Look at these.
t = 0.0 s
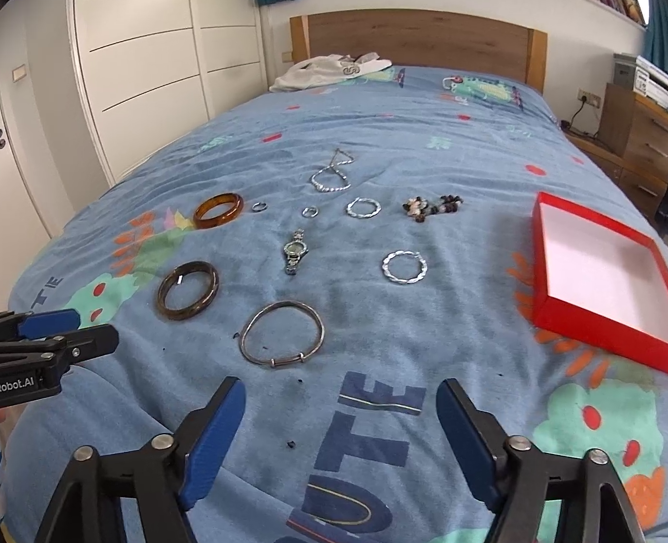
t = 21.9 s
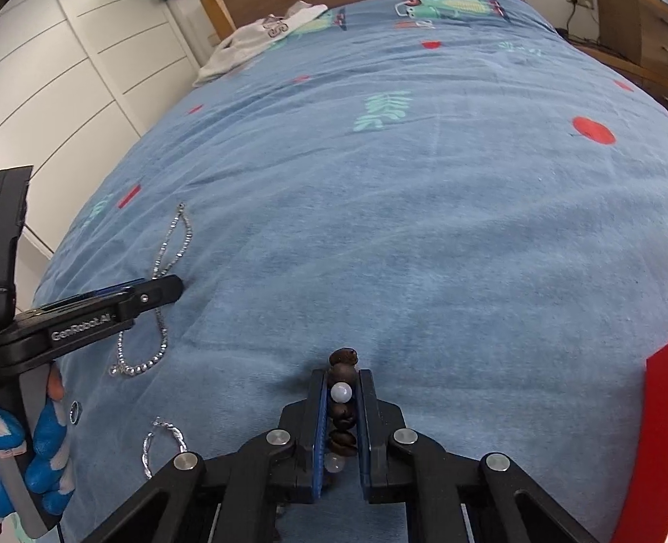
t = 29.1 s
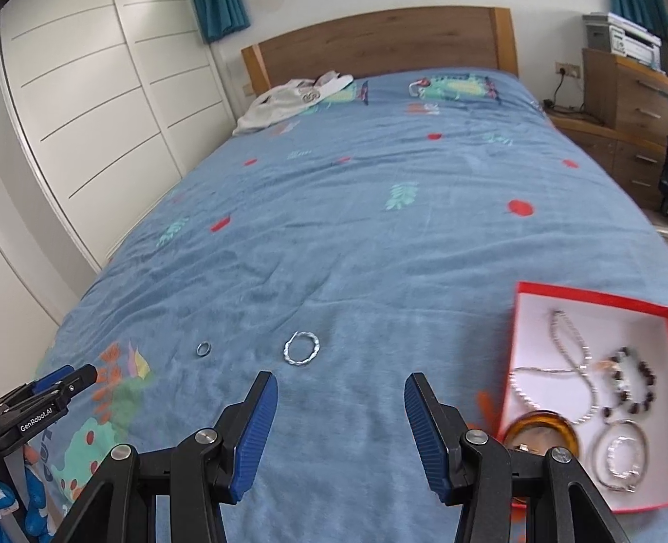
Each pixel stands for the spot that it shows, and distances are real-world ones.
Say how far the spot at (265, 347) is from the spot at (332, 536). ~0.210m
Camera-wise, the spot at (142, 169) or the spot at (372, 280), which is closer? The spot at (372, 280)
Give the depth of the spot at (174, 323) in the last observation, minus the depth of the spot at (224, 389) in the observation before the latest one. 0.269m
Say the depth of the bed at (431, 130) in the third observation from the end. ~0.617m
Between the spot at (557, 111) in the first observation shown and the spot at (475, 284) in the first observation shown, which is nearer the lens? The spot at (475, 284) in the first observation shown
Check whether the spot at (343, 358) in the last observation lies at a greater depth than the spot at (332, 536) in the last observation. Yes
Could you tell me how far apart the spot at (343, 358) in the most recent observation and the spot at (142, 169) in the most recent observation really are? ~1.440m
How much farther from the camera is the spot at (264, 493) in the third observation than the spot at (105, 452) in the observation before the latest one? 0.077m
